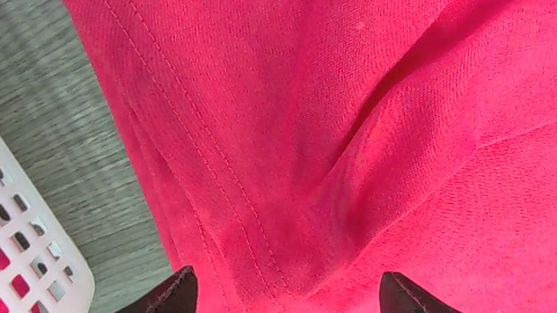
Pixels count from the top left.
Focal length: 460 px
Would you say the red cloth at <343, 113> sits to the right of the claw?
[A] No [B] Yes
[B] Yes
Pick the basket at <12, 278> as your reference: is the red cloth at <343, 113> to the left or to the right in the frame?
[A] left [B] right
[B] right
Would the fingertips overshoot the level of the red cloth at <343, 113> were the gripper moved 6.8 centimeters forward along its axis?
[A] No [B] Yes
[B] Yes
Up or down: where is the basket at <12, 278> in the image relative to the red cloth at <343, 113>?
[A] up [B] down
[B] down
